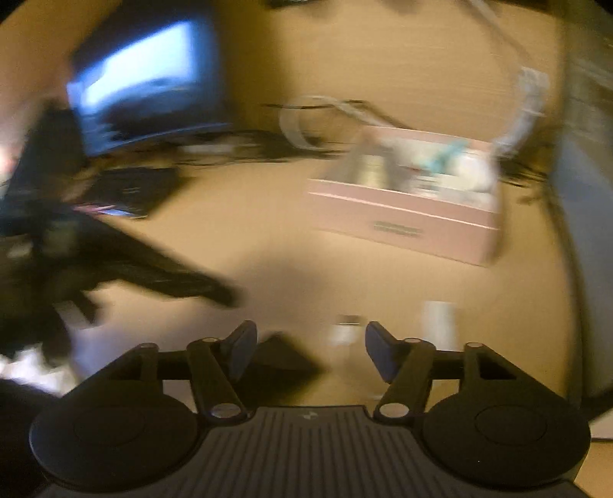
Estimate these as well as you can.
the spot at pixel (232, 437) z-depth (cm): 5
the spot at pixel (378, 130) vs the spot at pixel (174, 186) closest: spot at pixel (378, 130)
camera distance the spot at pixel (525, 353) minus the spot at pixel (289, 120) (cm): -37
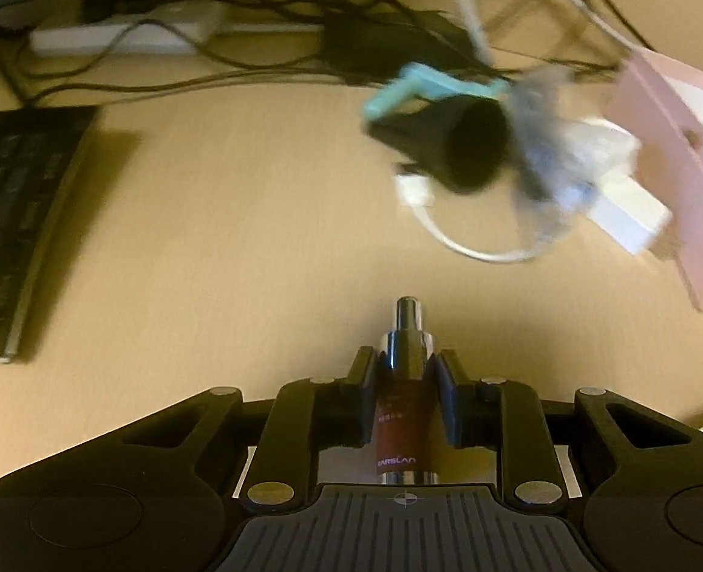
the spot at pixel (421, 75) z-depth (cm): 27
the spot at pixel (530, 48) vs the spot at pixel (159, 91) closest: spot at pixel (159, 91)
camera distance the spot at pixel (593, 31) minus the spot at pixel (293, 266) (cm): 11
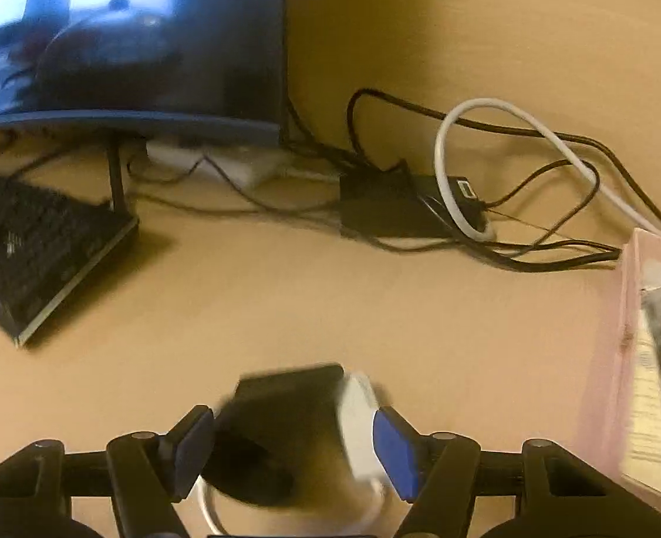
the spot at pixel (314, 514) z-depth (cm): 16
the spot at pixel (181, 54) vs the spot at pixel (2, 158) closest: spot at pixel (181, 54)
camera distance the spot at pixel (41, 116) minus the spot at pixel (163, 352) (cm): 17
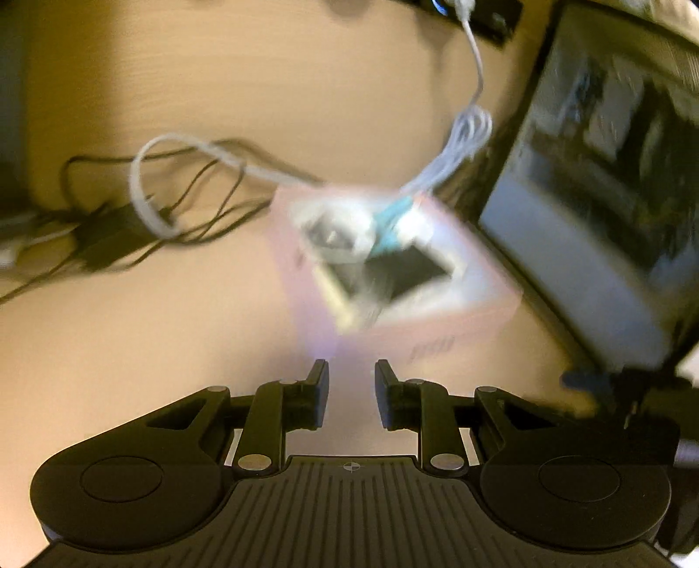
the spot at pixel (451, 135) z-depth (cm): 41
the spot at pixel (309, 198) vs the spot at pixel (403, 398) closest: spot at pixel (403, 398)
